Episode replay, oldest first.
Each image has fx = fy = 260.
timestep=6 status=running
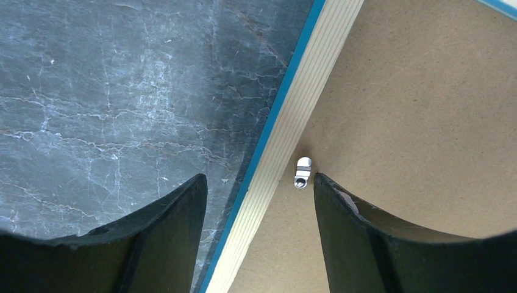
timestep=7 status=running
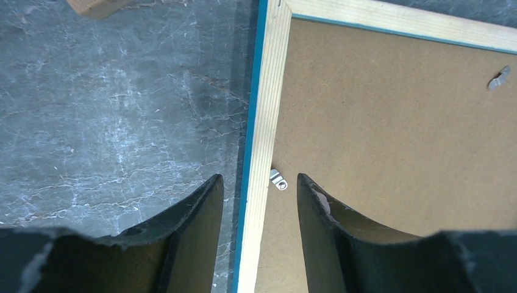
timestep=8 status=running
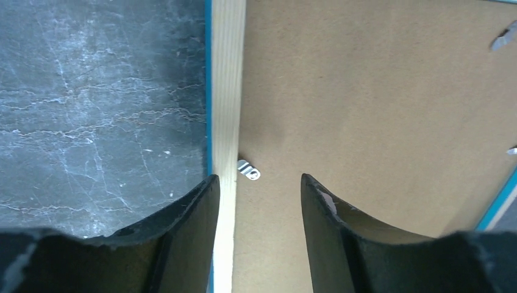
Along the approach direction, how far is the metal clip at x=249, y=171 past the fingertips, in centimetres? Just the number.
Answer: 1.6
